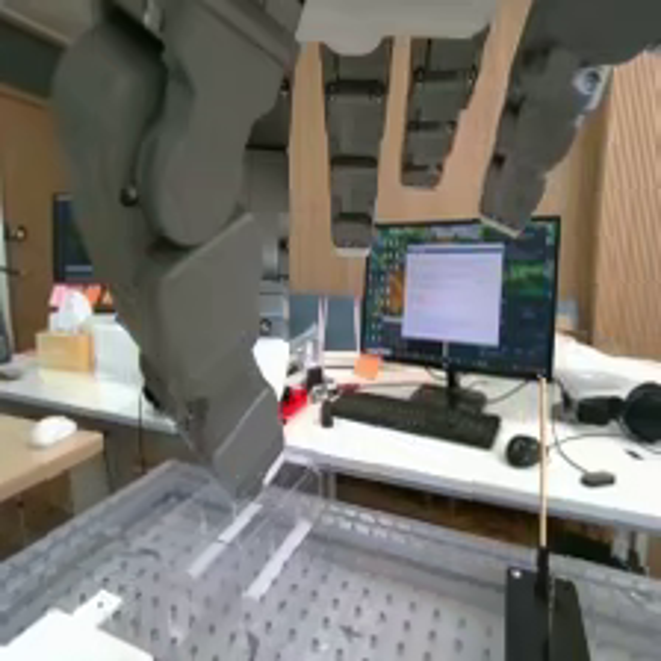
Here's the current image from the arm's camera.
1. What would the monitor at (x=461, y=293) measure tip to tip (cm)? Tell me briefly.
Maybe 52.3 cm.
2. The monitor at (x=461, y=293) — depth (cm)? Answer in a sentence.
The camera is 113.1 cm from the monitor at (x=461, y=293).
